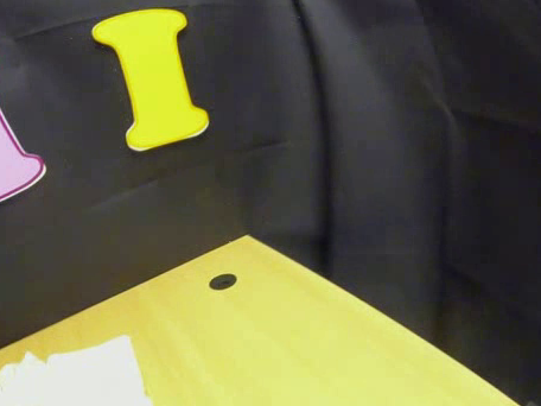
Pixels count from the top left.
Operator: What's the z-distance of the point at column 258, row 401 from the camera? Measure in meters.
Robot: 0.399
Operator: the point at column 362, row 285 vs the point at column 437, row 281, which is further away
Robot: point at column 362, row 285
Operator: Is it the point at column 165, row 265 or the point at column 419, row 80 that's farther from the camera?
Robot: point at column 165, row 265
